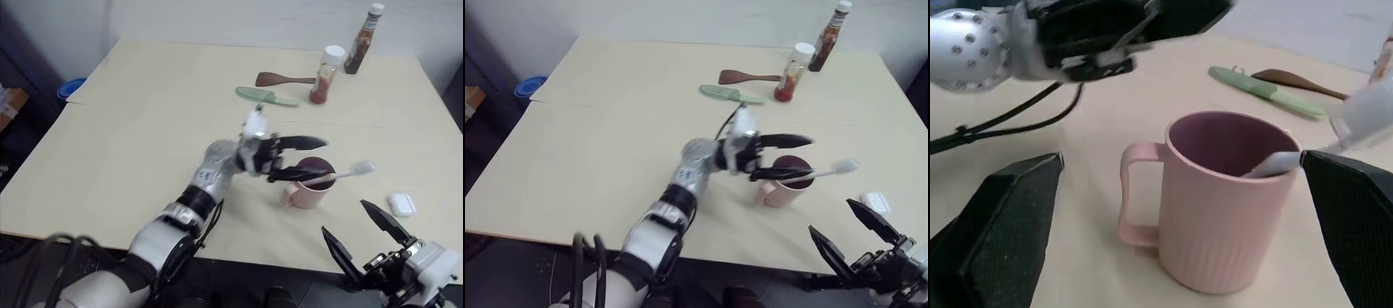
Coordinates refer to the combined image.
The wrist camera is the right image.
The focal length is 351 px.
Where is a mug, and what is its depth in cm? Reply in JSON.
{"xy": [1221, 201], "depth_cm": 18.4}
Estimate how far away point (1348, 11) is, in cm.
68.8
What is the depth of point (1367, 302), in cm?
7.1
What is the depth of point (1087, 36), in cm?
20.7
